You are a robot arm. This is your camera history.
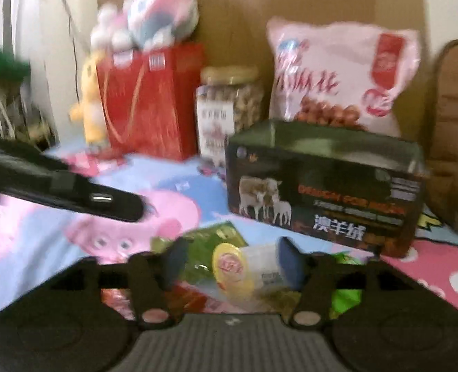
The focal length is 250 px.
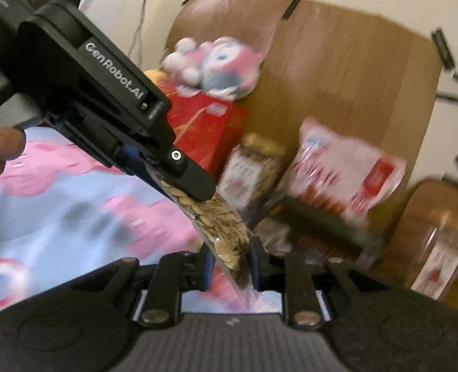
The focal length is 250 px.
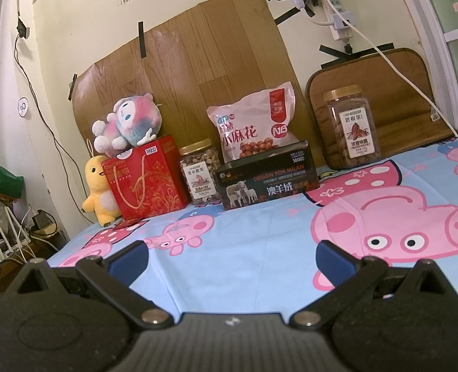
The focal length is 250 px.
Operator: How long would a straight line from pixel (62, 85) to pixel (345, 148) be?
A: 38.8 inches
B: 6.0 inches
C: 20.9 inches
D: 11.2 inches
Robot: A
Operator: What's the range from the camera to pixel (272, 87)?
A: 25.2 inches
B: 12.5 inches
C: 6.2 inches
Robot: A
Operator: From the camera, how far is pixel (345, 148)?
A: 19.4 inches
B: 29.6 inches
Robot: A
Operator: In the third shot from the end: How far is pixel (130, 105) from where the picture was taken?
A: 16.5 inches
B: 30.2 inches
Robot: A
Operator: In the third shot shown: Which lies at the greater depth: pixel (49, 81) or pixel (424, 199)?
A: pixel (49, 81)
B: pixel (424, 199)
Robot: A
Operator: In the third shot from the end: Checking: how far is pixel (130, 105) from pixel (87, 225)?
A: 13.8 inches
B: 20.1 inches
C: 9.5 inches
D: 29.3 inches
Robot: C
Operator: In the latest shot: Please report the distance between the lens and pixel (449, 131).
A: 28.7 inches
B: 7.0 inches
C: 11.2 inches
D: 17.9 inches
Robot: D
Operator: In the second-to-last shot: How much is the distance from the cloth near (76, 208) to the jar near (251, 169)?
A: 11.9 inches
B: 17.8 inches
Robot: A
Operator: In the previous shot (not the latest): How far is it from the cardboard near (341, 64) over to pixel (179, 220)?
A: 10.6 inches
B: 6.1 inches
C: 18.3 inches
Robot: C
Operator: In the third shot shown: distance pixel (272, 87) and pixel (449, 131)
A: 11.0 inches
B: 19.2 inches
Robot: B
